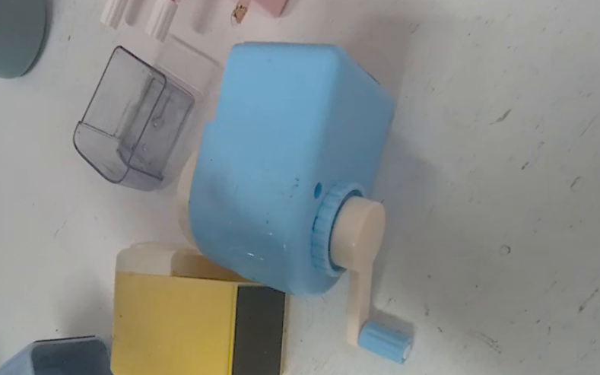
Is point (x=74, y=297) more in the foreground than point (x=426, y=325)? no
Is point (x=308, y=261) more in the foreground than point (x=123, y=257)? yes
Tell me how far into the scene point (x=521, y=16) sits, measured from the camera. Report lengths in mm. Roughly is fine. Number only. 222
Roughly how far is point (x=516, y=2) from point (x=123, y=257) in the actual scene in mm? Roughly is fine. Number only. 186
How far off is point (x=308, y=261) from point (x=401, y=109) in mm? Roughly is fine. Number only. 78
